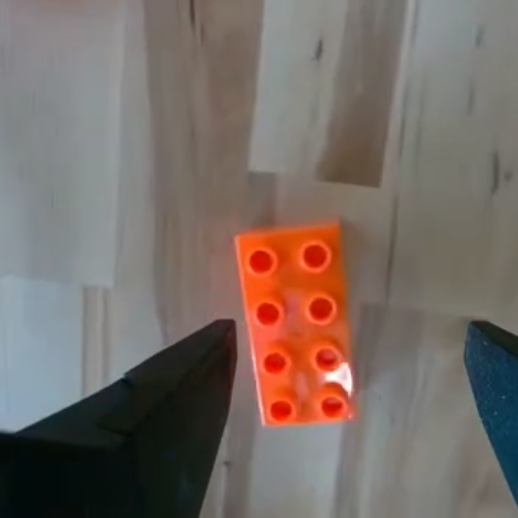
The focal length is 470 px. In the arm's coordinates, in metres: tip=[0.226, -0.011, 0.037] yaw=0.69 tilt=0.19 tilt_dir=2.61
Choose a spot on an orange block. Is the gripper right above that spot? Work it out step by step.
Orange block: at (289, 258)
Spot straight below the gripper: (356, 292)
Error right in the picture ≈ -0.020 m
Error up in the picture ≈ 0.015 m
Picture right, in the arm's axes = (cos(yaw), sin(yaw)) = (cos(0.69), sin(0.69)) = (0.771, 0.637)
Picture up, in the arm's axes = (-sin(yaw), cos(yaw)) = (-0.637, 0.771)
Move = error right × picture right + error up × picture up = -0.020 × (0.771, 0.637) + 0.015 × (-0.637, 0.771) = (-0.025, -0.001) m
New position = tip + move = (0.226, -0.011) + (-0.025, -0.001) = (0.201, -0.012) m
Length of the move = √((-0.025)² + (-0.001)²) = 0.025 m
Lined up (within 0.02 m)? 0.025 ≥ 0.02, so no
